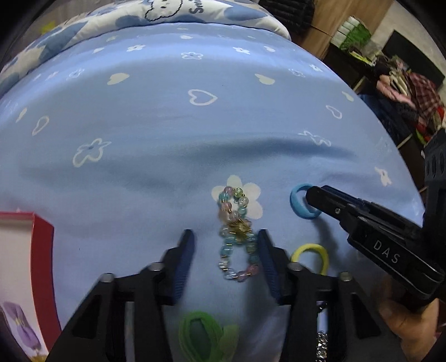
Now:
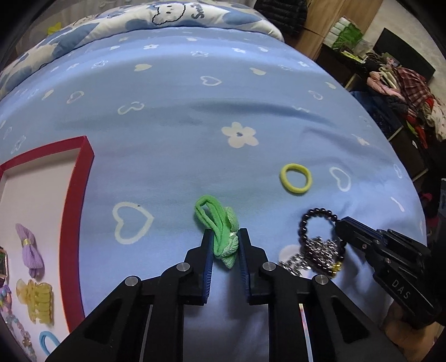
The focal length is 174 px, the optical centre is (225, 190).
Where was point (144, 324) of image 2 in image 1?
on the gripper
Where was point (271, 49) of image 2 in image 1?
[278, 49]
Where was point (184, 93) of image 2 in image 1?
[162, 122]
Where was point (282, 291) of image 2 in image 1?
on the gripper
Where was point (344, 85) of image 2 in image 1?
[353, 88]
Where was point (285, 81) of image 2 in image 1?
[299, 93]
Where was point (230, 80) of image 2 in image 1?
[228, 96]
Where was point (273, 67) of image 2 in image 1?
[283, 73]
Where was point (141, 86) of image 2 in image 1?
[108, 110]
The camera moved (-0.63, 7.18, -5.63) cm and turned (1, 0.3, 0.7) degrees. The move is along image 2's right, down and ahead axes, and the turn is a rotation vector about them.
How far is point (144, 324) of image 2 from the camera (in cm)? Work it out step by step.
In image 1: it moves with the camera, so can't triangulate
Estimated depth ≈ 5.3 cm
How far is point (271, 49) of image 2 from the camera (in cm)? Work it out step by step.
In image 1: (278, 49)
Lens distortion: too large to triangulate
Estimated depth ≈ 43.5 cm
